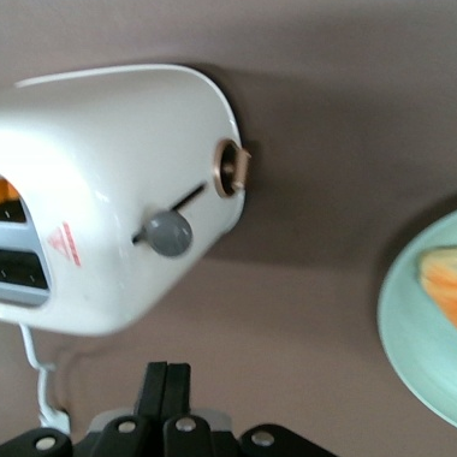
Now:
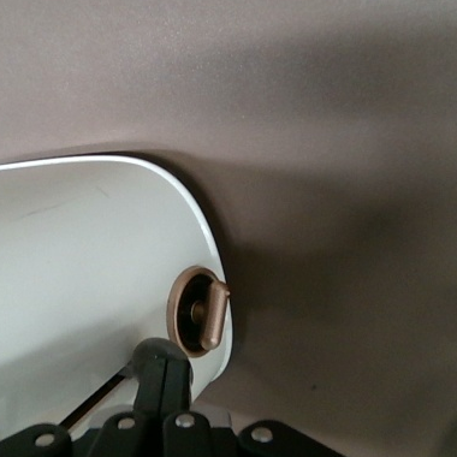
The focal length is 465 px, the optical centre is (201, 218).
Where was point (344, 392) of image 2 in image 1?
[317, 233]
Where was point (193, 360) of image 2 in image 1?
[225, 201]
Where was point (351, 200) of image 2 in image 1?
[330, 96]
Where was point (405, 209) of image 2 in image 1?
[363, 101]
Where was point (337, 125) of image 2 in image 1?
[323, 45]
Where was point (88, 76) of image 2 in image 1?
[140, 6]
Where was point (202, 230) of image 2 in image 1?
[229, 117]
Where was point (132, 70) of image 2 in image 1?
[178, 3]
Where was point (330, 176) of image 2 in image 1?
[316, 80]
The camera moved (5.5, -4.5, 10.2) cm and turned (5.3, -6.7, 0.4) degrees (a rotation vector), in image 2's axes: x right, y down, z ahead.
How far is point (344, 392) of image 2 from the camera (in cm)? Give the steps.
Match in image 1: (317, 233)
Lens distortion: small
With the camera's turn undone = (317, 233) rotated by (-5.3, 6.7, -0.4) degrees = (378, 277)
Parallax in y = 277 - 392 = -115 px
Pixels from centre = 277 - 218 = 59 px
Depth = (focal length * move down - pixels from centre * move ahead) / parallax = (465 * (-4.5) - 59 * 10.2) / (-115) = (-2092.5 - 601.8) / (-115) = -2694.3 / (-115) = 23.4 cm
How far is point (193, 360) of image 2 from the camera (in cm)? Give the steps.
Match in image 1: (225, 201)
Lens distortion: small
With the camera's turn undone = (225, 201) rotated by (-5.3, 6.7, -0.4) degrees = (280, 244)
Parallax in y = 244 - 360 = -116 px
Pixels from centre = 244 - 218 = 26 px
Depth = (focal length * move down - pixels from centre * move ahead) / parallax = (465 * (-4.5) - 26 * 10.2) / (-116) = (-2092.5 - 265.2) / (-116) = -2357.7 / (-116) = 20.3 cm
